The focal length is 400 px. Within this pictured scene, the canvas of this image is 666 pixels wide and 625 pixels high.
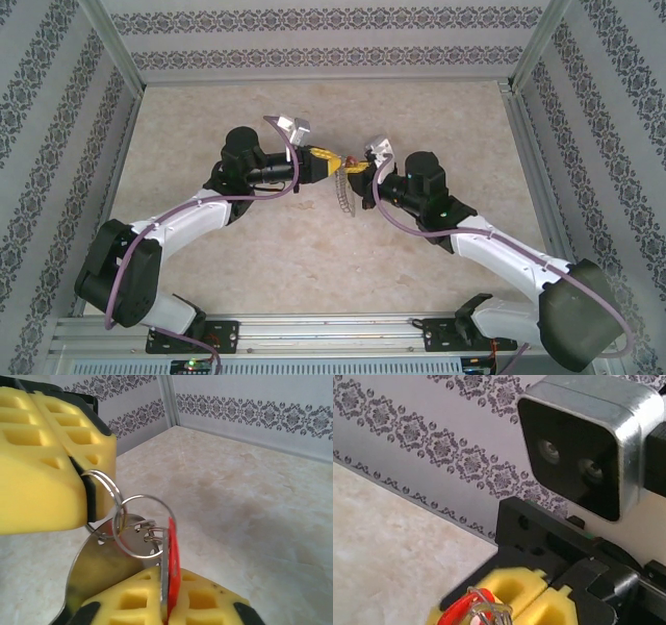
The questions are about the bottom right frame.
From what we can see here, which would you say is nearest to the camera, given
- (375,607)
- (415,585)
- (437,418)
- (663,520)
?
(663,520)

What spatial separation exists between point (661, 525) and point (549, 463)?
47mm

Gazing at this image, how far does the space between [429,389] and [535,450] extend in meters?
0.57

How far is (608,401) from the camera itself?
0.385ft

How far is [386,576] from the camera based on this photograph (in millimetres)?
490

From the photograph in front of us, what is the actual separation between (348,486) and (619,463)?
1.853 feet

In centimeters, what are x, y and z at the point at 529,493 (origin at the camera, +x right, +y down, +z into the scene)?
(5.3, -1.1, 71.6)

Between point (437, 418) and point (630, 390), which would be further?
point (437, 418)

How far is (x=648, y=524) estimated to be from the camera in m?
0.15

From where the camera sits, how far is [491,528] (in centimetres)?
75.5

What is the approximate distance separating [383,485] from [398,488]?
0.03m

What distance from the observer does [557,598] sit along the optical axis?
0.14 metres

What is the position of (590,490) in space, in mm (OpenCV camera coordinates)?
(31, -3, 137)

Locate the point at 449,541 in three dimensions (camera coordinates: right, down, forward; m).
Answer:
(-0.076, 0.063, 0.614)

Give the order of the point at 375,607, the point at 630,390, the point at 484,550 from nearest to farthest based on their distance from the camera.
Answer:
the point at 630,390, the point at 375,607, the point at 484,550

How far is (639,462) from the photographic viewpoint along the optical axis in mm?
123

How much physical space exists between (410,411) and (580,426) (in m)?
0.62

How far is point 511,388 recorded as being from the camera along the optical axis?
0.66 meters

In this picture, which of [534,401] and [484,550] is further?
[484,550]

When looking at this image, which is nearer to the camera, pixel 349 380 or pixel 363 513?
pixel 363 513

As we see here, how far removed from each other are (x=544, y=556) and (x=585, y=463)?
0.05 metres

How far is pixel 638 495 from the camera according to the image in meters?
0.13

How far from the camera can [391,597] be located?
46.5cm
